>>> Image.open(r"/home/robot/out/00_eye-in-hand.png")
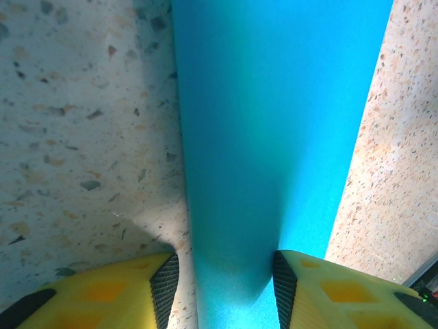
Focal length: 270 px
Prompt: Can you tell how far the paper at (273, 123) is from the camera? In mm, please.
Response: 76

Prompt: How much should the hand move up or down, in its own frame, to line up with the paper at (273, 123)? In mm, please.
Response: up: 49

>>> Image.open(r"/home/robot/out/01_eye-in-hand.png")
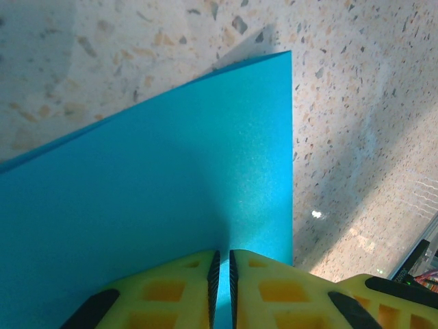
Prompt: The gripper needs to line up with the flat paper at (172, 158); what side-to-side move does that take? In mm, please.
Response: left: 12

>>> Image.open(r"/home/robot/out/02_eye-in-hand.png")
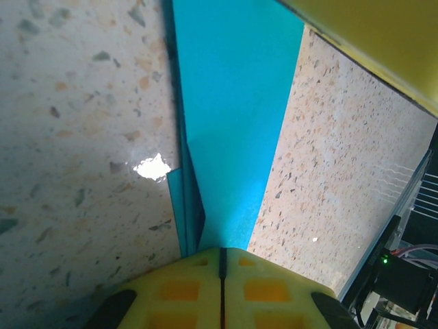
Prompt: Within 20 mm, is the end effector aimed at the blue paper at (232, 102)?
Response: no

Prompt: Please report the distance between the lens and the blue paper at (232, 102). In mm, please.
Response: 73

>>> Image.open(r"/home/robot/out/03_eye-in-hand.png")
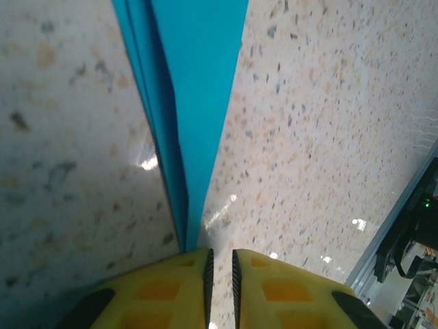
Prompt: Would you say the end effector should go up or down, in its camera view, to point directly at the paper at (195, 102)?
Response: up

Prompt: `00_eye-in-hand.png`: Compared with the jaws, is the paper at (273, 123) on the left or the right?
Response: right

